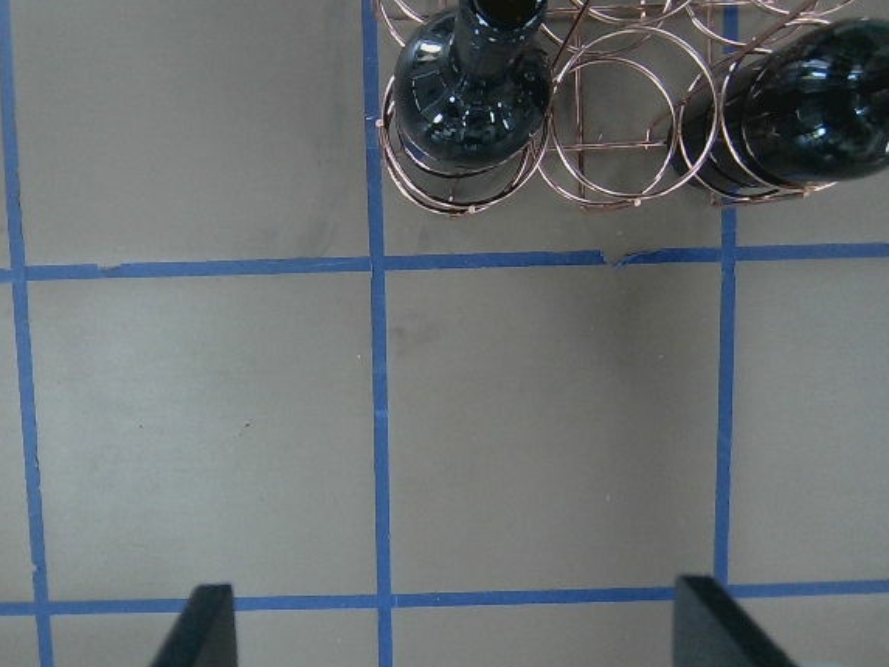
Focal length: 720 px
Side of the bottle seen at (473,78) with respect to the end effector: left or right?
Answer: right
How far is the bottle seen at (473,78) in front of your fingers, counting only the direction they point? Answer in millimeters.
Answer: 139
From the end effector's own viewpoint, up or down to point at the bottle seen at (473,78)?
Answer: up
